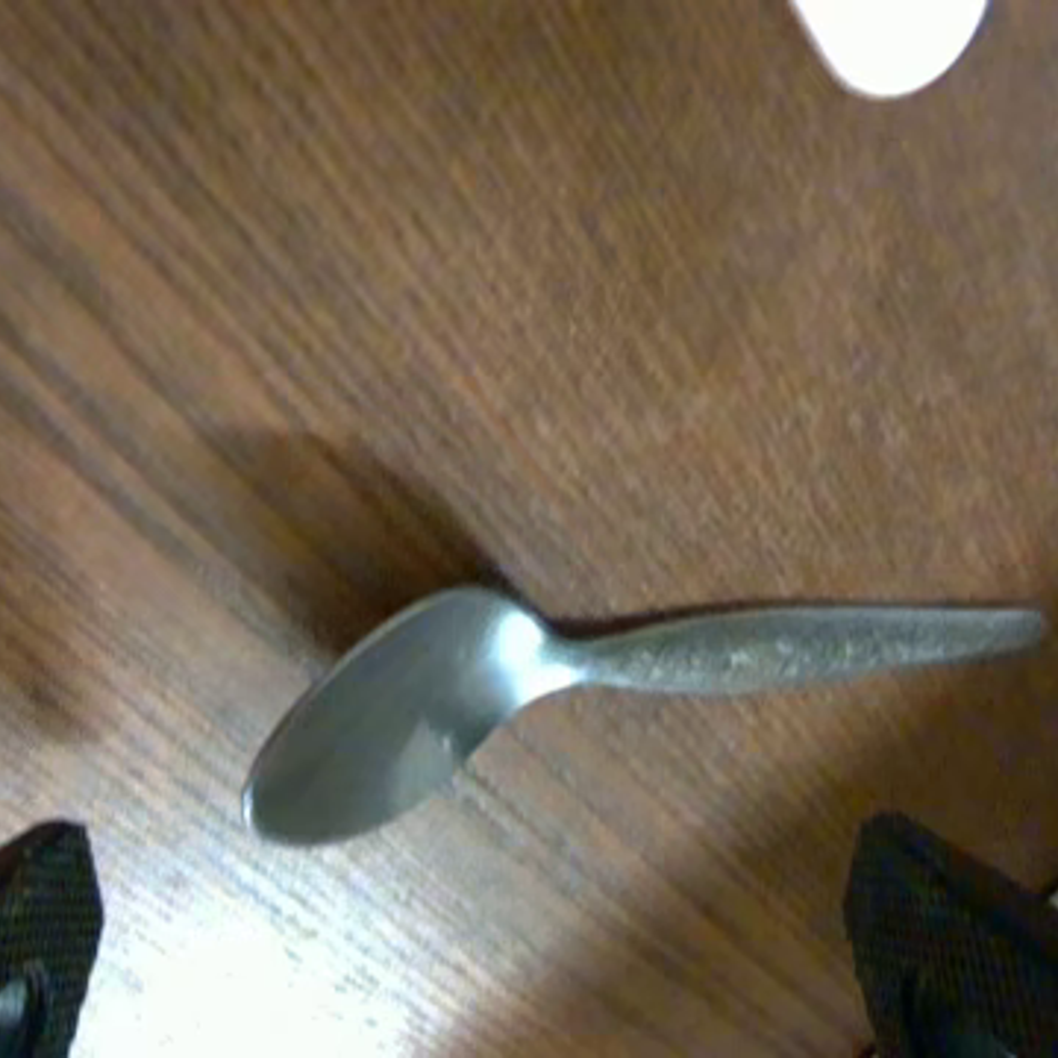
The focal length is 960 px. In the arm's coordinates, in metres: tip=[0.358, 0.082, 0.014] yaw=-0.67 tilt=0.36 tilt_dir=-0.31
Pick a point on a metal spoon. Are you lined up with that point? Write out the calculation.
Metal spoon: at (433, 680)
Going straight down, the gripper lands at: (415, 765)
Gap right in the image ≈ 0.003 m
Gap up in the image ≈ 0.011 m
Image right, in the arm's axes = (cos(yaw), sin(yaw)) = (cos(-0.67), sin(-0.67)) = (0.784, -0.621)
Image up, in the arm's axes = (-sin(yaw), cos(yaw)) = (0.621, 0.784)
Move = gap right × image right + gap up × image up = 0.003 × (0.784, -0.621) + 0.011 × (0.621, 0.784) = (0.009, 0.007) m
New position = tip + move = (0.358, 0.082) + (0.009, 0.007) = (0.367, 0.089) m
Distance to move = √(0.009² + 0.007²) = 0.011 m
Lined up (within 0.02 m)? 0.011 < 0.02, so yes
